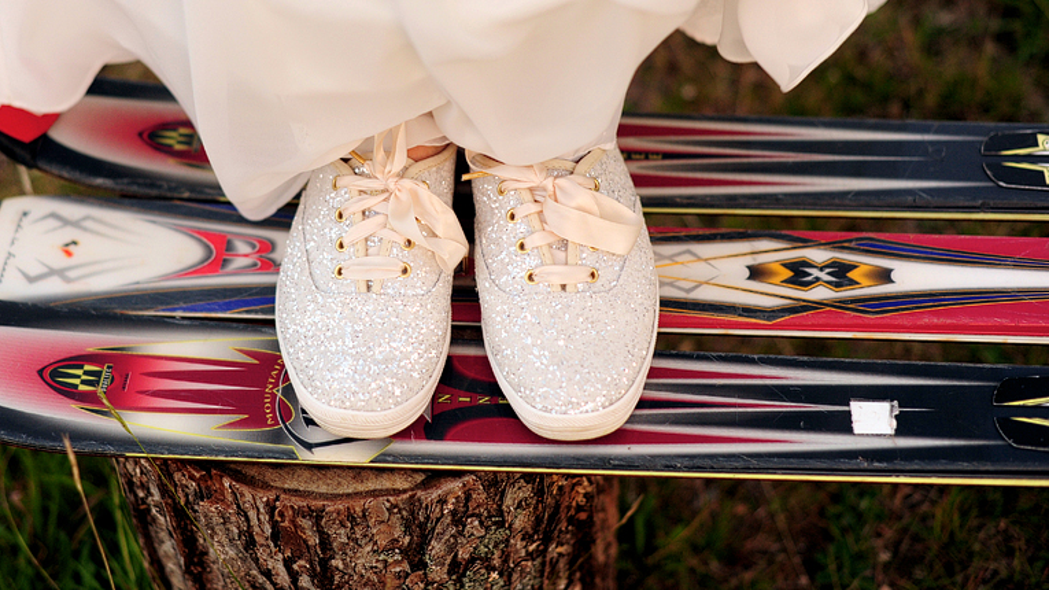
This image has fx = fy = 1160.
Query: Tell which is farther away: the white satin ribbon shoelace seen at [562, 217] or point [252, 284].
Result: point [252, 284]
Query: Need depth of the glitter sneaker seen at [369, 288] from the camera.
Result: around 63.0 cm
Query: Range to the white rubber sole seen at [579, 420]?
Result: around 59.8 cm
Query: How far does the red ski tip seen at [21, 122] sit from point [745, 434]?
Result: around 53.4 cm
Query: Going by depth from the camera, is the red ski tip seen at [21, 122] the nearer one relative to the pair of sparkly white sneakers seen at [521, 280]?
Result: no
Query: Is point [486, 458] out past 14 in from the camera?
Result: yes
